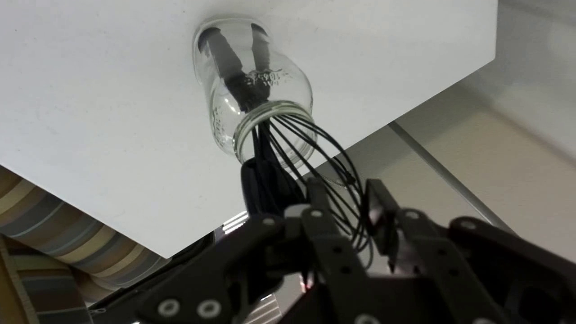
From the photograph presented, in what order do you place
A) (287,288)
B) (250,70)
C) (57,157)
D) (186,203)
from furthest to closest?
1. (287,288)
2. (186,203)
3. (57,157)
4. (250,70)

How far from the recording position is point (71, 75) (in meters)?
0.321

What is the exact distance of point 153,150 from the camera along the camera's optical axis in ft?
1.332

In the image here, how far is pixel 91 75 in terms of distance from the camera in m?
0.327

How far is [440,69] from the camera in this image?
1.594ft

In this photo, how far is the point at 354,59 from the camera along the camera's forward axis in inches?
16.59

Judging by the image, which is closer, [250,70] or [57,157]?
[250,70]

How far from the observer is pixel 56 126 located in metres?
0.347

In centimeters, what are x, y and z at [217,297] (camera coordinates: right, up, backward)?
(-1.8, -3.5, -8.5)

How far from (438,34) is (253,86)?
323 millimetres

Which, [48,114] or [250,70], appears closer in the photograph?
[250,70]

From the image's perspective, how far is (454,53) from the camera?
18.74 inches

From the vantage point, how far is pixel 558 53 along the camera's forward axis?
2.373 ft

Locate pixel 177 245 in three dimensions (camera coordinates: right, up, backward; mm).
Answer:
(-180, -135, -539)

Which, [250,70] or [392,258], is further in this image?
[250,70]

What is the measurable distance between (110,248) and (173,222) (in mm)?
146

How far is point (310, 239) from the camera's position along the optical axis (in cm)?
10.9

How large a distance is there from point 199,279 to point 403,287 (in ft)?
0.184

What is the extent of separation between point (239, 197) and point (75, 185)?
21.7 centimetres

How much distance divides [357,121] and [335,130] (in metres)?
0.038

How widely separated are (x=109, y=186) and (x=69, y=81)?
14.5 centimetres

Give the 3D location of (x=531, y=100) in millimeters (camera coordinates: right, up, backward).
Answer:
(625, 161, -847)

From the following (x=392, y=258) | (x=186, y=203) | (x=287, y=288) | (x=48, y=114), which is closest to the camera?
(x=392, y=258)
